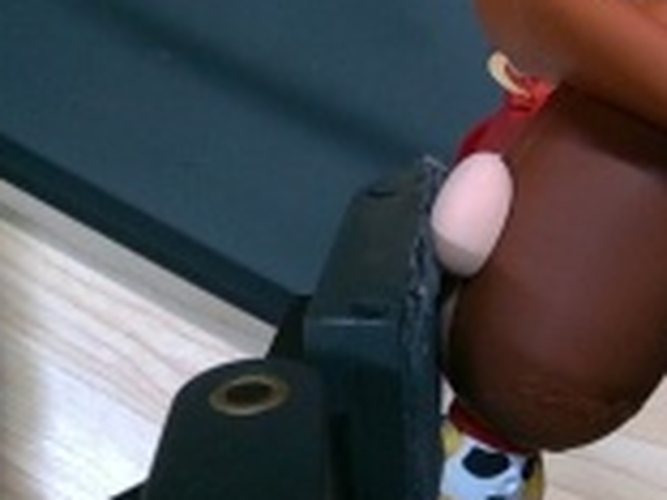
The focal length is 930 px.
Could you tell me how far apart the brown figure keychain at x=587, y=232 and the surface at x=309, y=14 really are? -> A straight line from the brown figure keychain at x=587, y=232 to the surface at x=309, y=14 would be 241 mm long.
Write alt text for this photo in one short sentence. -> A close-up of a dark gripper part beside a shiny brown figure with a pale pink oval piece, above a light wood-grain surface.
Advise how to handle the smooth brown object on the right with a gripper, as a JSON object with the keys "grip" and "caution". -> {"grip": "Close gently around the rounded brown part and stop once contact is firm", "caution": "The surface looks smooth and curved, so it may slip or roll"}
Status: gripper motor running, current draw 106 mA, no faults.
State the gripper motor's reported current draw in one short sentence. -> The gripper motor's reported current draw is 106 mA.
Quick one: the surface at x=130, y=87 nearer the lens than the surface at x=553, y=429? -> no
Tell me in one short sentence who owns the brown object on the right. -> I can't tell who owns it from the photo.
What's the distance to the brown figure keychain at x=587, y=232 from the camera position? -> The camera is separated from the brown figure keychain at x=587, y=232 by 86 mm.
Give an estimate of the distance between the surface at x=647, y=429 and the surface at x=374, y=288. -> Going straight from the surface at x=647, y=429 to the surface at x=374, y=288 covers 234 mm.
